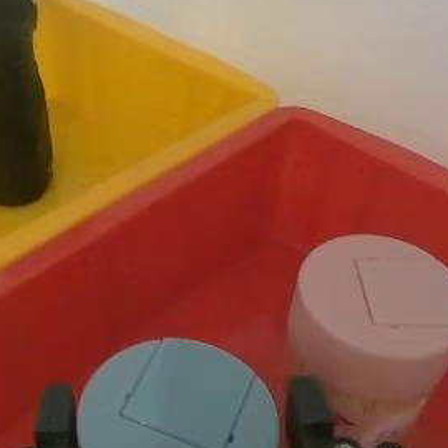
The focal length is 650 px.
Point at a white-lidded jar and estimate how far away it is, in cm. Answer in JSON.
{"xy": [375, 326], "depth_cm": 18.3}
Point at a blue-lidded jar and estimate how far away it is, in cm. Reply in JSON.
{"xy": [178, 432], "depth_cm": 15.7}
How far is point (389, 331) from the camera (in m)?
0.182
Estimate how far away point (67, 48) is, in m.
0.392
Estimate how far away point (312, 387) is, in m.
0.168
